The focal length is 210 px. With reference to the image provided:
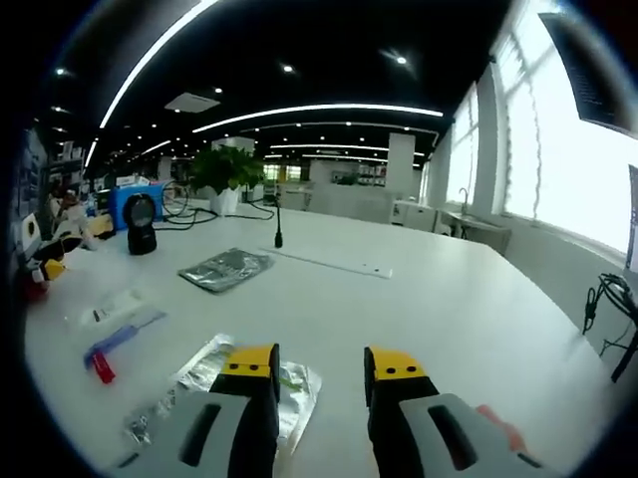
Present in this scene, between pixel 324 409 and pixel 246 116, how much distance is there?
5.162 m

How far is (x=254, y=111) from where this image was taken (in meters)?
3.811

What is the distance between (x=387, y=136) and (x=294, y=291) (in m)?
5.582

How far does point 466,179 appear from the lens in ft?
8.287

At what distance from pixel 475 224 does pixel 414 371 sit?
1.543 metres

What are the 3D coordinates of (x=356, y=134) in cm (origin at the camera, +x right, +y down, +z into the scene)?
(64.4, -284.1, 484.0)

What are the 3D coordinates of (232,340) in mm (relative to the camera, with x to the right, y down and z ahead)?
(-102, 98, 188)

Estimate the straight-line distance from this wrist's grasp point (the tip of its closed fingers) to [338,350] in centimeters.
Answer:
8.7

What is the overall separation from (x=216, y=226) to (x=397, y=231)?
664mm

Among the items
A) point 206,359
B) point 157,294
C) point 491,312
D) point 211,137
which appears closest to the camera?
point 206,359

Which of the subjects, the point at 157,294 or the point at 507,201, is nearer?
the point at 157,294

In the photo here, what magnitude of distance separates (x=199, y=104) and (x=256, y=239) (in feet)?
14.094

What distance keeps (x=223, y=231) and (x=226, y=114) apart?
4.959 meters

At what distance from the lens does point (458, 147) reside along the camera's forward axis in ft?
9.637

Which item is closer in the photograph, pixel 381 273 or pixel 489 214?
pixel 381 273

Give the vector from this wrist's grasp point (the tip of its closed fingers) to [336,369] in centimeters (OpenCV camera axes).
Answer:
(-0.6, 5.9, 4.4)

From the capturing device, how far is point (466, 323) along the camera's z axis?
244mm

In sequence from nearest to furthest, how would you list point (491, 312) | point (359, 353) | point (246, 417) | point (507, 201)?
point (246, 417) → point (359, 353) → point (491, 312) → point (507, 201)

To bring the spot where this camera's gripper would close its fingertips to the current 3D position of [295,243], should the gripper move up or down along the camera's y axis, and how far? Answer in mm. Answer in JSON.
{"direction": "up", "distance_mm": 63}

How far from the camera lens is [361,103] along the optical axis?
332.7cm

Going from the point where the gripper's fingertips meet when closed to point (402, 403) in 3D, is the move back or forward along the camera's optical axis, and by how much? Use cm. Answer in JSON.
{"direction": "back", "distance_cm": 7.3}

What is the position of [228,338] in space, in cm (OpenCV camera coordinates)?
(-10.8, 9.7, 19.0)

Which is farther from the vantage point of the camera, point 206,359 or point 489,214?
point 489,214

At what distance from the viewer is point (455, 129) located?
308.1cm

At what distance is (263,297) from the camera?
28.0 cm

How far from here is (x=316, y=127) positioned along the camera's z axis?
473.7 centimetres

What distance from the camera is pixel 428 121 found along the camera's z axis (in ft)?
12.310
